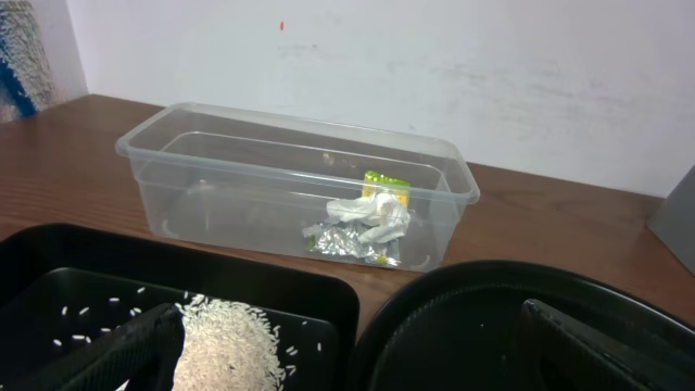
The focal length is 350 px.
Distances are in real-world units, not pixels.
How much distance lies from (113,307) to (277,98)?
1.355 ft

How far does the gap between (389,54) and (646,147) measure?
17.03 inches

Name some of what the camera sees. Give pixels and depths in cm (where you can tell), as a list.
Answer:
- black bin (217,261): 28.0 cm
- clear bin (217,163)

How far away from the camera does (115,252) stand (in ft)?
0.939

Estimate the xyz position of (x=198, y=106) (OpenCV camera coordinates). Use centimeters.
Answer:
(-17.0, -10.0, 39.4)

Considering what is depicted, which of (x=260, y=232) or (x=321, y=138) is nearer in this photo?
(x=260, y=232)

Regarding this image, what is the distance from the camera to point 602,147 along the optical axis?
56.1 cm

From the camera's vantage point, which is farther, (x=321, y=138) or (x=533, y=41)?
(x=533, y=41)

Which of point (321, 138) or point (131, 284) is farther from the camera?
point (321, 138)

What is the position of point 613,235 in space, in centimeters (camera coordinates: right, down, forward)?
(35.4, 5.3, 47.1)

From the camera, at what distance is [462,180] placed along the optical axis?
33.8 centimetres

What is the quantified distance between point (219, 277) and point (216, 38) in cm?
43.0

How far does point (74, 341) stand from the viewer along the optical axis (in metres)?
0.243

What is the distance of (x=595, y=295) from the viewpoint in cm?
34.8

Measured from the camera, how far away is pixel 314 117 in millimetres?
599

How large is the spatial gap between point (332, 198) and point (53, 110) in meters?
0.550

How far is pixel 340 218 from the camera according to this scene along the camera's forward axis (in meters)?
0.319

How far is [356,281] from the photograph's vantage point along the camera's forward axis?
1.105ft
